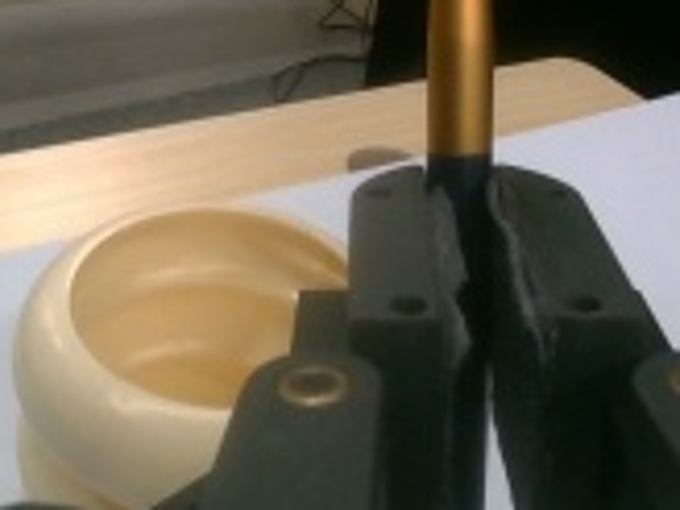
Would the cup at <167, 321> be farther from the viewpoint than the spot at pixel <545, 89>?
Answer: nope
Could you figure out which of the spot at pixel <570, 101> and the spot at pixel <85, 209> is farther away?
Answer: the spot at pixel <570, 101>
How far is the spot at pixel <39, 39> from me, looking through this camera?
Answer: ~1.670 metres
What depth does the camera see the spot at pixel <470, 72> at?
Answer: ~0.085 metres
